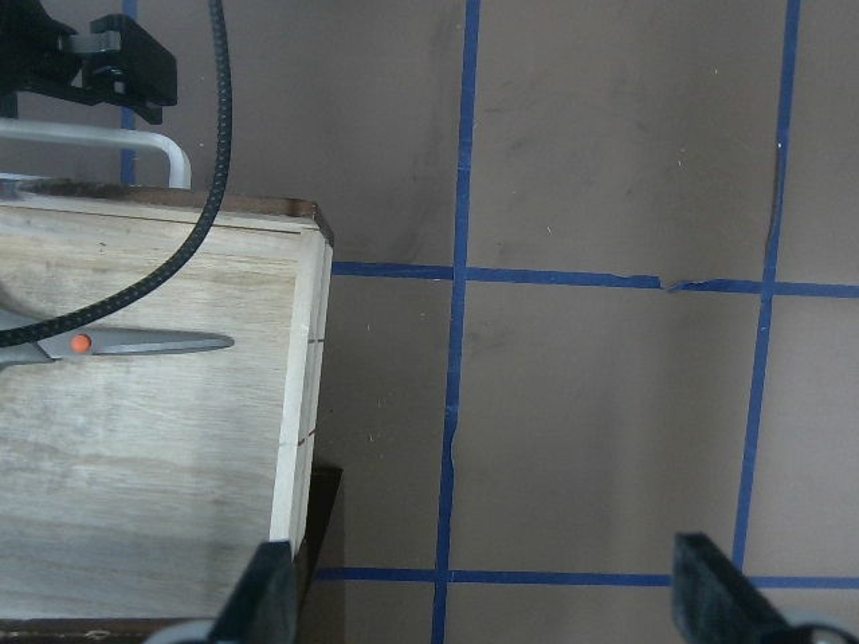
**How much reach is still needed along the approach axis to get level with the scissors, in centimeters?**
18.7 centimetres.

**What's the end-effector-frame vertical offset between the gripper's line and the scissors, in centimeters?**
Up 2.9 centimetres.

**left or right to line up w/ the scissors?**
Left.

